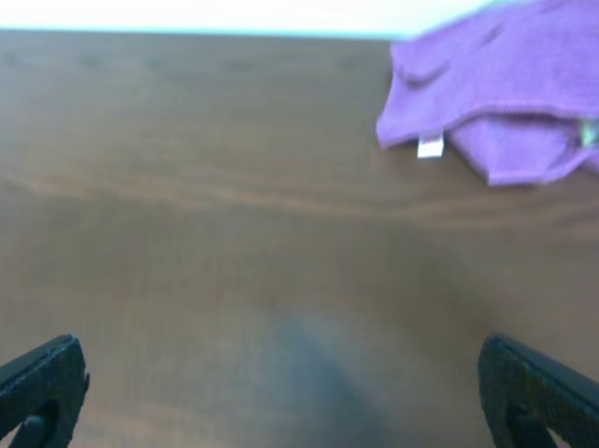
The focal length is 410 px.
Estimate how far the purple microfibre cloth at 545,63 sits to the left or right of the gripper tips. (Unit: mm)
right 211 mm
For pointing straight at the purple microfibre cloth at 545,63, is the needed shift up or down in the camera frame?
up
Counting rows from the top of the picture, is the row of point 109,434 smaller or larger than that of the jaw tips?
larger
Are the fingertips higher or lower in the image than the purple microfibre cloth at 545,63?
lower
